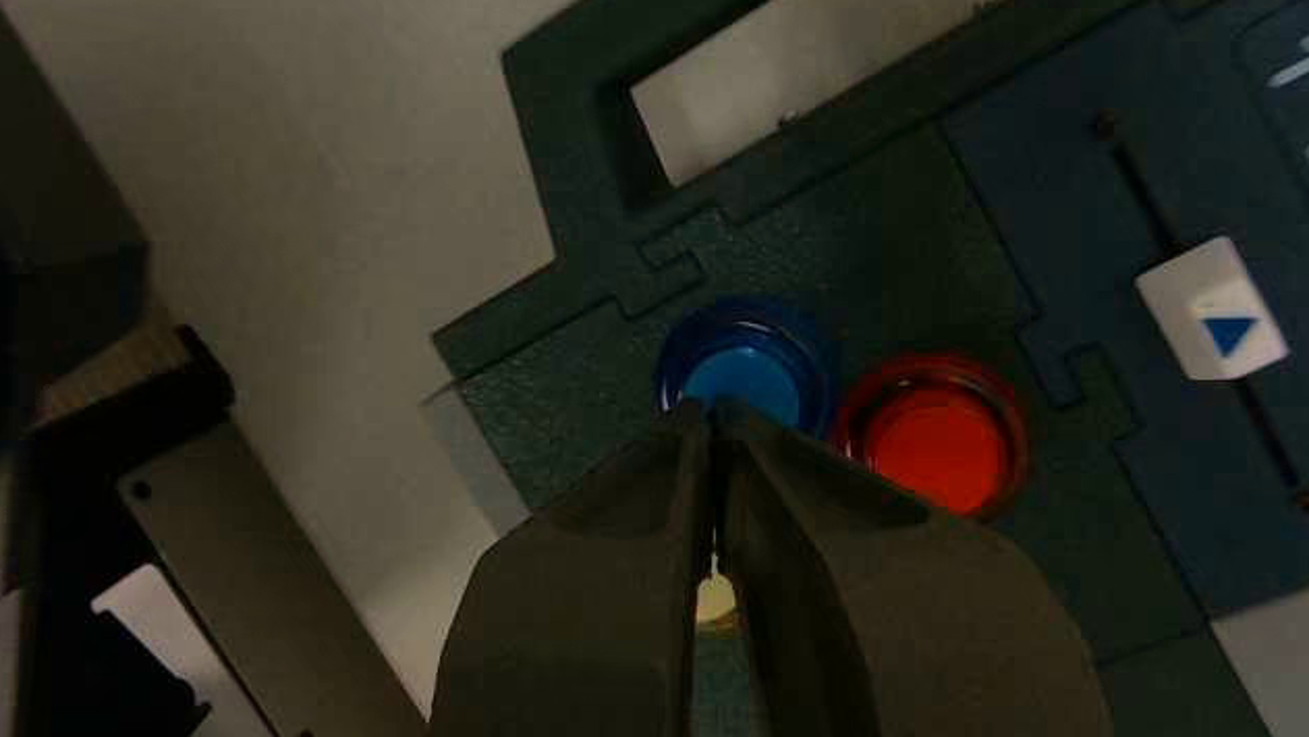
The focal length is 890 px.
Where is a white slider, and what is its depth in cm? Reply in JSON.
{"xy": [1214, 308], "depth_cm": 12.8}
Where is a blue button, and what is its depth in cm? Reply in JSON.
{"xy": [745, 366], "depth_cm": 15.1}
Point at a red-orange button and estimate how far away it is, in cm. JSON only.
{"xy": [934, 428], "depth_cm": 14.7}
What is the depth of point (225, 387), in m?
0.28
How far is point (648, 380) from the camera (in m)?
0.16
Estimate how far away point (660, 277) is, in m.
0.16
